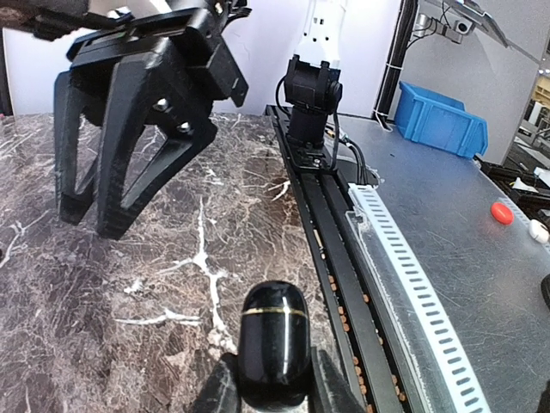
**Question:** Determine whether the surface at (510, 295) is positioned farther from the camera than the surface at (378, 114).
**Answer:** nope

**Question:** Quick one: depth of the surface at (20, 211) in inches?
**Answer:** It's about 10.9 inches away.

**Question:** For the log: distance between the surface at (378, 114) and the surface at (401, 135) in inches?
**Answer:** About 3.3 inches apart.

